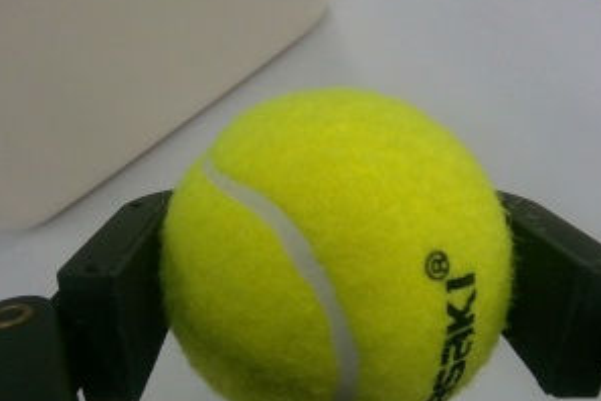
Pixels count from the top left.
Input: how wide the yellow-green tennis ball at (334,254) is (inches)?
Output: 2.5 in.
